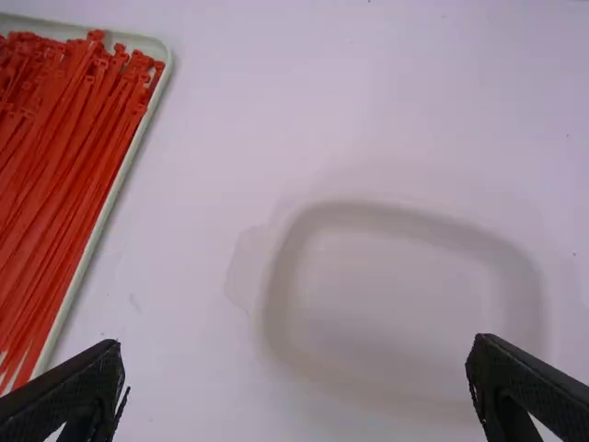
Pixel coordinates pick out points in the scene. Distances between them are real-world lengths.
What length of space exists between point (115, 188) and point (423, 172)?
0.268m

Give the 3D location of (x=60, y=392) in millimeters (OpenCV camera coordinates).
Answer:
(-46, 33, 70)

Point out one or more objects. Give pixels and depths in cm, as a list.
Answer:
- shallow white dish (396, 285): 27.8 cm

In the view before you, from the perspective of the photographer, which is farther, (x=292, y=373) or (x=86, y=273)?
(x=86, y=273)

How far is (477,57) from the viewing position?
0.341m

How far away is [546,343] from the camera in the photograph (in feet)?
0.735

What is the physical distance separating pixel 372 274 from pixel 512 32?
0.279 meters

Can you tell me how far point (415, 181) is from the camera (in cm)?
30.6

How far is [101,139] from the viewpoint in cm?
33.2

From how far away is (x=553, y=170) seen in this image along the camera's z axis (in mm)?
300

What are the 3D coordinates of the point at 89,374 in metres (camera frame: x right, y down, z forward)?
(-0.046, 0.033, 0.080)

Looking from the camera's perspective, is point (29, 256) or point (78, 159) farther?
point (78, 159)

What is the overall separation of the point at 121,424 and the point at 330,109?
0.309 metres

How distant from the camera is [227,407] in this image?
0.263 metres

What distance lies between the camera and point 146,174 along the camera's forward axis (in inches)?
12.84

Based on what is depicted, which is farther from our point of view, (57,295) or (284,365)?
(57,295)

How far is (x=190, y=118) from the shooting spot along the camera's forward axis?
342mm

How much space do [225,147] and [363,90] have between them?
139 mm
